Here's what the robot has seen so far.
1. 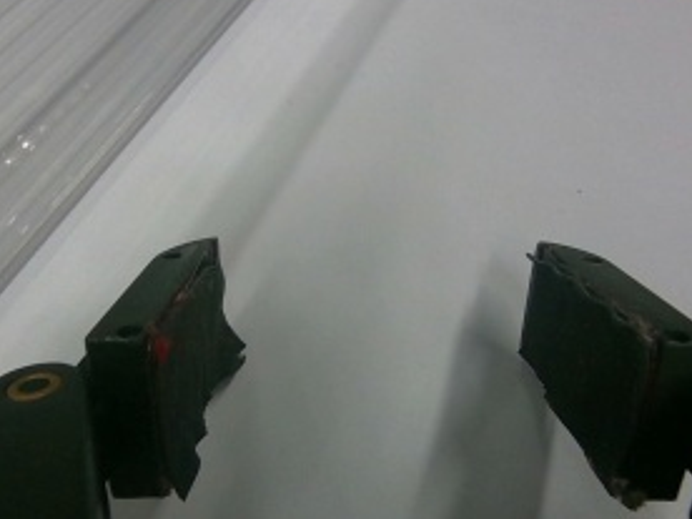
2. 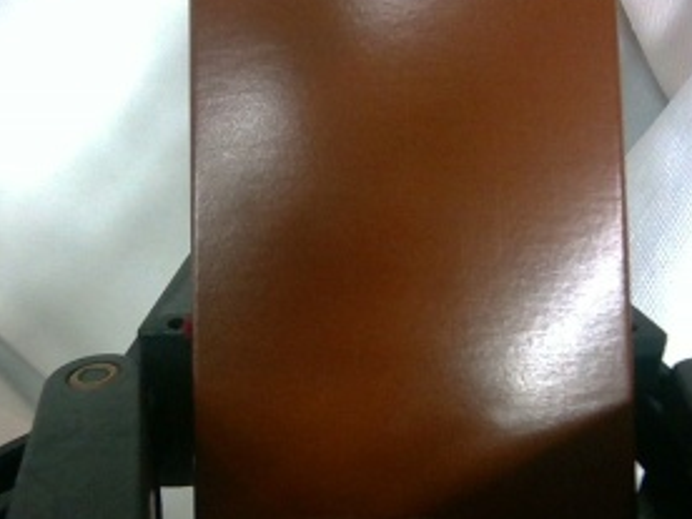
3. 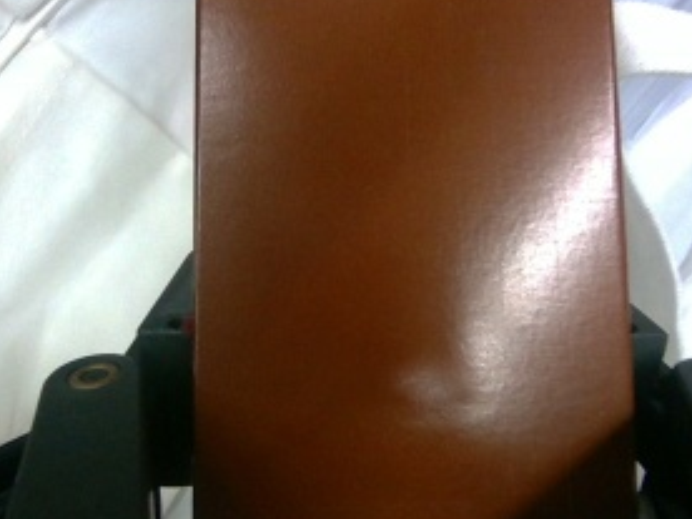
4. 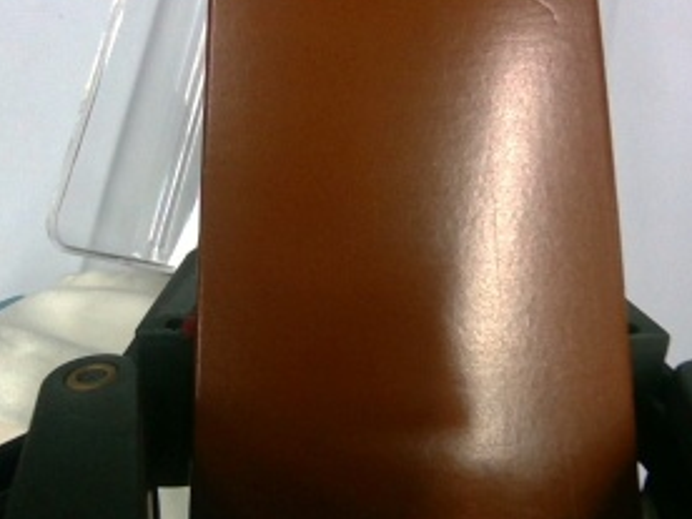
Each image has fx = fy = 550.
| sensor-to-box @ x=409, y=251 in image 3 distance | 7 centimetres. |
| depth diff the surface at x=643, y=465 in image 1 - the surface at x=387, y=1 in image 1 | -9 centimetres. |
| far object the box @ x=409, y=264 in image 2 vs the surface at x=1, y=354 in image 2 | The surface at x=1, y=354 in image 2. |
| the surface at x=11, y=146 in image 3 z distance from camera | 21 centimetres. |
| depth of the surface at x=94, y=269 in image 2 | 17 centimetres. |
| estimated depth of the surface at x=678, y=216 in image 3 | 26 centimetres. |
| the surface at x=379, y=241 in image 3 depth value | 7 centimetres. |
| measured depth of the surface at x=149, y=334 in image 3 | 8 centimetres. |
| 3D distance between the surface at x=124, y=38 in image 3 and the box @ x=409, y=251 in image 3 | 21 centimetres. |
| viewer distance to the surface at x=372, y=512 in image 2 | 7 centimetres. |
